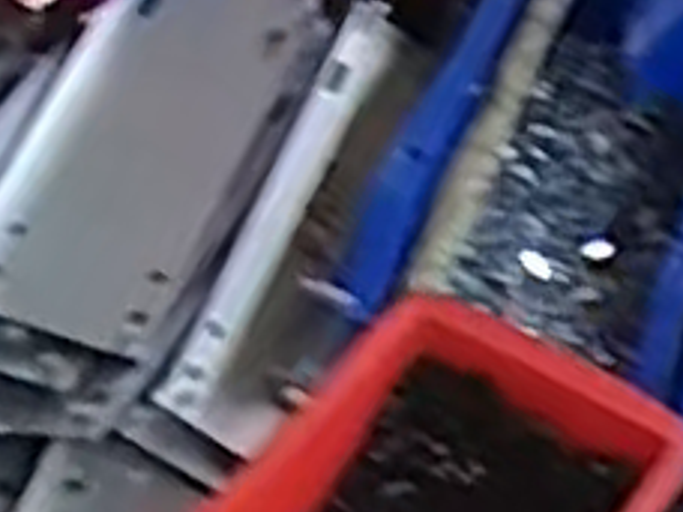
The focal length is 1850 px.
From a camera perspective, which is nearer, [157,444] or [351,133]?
[157,444]

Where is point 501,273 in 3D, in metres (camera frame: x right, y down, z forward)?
(0.050, 0.006, 0.578)

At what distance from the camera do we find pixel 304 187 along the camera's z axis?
59.0cm

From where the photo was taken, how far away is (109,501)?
55.0 centimetres

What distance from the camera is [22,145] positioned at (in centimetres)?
57.4

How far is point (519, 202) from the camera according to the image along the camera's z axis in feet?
1.974

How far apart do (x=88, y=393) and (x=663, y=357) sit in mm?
167

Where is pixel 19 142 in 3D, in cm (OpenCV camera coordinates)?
(-10.0, -3.5, 57.3)

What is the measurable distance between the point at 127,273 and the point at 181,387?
0.135ft

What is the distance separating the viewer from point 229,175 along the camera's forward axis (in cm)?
59.6

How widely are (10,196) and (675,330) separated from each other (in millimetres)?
203

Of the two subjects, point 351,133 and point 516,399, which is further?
point 351,133

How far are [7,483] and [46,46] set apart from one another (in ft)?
0.488

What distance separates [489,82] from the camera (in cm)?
59.0

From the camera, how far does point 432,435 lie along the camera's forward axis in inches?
21.36

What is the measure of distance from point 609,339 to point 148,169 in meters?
0.155

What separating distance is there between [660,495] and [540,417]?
0.047 meters

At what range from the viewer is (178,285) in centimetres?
56.7

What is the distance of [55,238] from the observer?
1.869 ft

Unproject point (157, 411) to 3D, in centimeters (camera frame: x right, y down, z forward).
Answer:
(-5.4, 4.6, 54.6)
